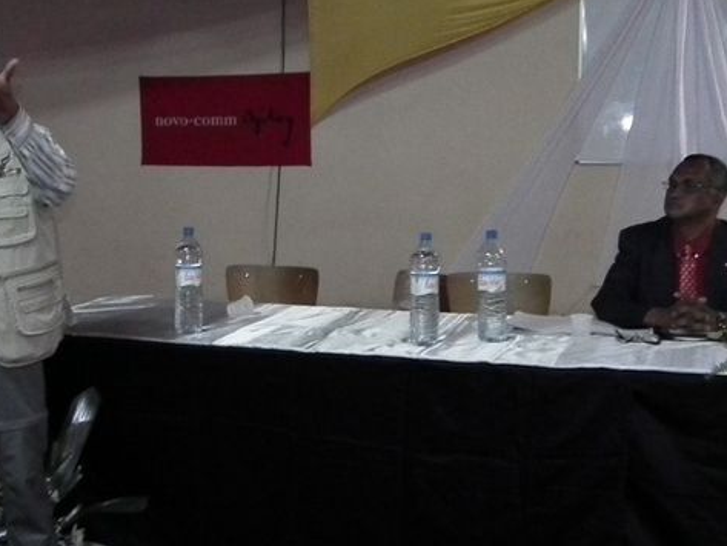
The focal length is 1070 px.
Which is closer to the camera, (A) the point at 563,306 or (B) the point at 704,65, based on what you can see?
(B) the point at 704,65

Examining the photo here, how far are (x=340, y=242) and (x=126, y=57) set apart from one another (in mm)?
1421

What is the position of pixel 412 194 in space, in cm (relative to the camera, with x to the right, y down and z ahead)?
(22, -36, 485)

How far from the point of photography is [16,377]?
7.36ft

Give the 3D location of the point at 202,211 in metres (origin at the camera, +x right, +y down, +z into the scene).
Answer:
(-0.79, -0.30, 5.20)

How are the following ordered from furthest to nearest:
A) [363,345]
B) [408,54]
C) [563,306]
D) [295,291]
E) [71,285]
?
[71,285], [563,306], [295,291], [408,54], [363,345]

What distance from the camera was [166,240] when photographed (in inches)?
208

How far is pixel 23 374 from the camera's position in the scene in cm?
226

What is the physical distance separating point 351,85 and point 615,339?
1117 millimetres

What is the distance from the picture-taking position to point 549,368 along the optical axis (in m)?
2.34

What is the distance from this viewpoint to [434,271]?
2604 millimetres

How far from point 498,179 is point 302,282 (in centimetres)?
129

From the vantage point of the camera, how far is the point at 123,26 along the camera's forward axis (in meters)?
5.19

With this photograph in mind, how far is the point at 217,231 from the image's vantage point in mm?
5192

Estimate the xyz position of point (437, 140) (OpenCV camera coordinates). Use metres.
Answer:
(0.33, -0.59, 4.76)

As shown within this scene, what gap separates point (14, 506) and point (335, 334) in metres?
0.86

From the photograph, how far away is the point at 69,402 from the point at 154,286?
8.91ft

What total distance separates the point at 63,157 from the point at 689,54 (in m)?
1.97

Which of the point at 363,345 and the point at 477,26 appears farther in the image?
the point at 477,26

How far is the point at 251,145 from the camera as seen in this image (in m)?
5.06

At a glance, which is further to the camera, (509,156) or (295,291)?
(509,156)

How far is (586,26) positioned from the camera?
170 inches

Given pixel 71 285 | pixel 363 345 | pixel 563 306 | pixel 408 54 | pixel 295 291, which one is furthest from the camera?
pixel 71 285
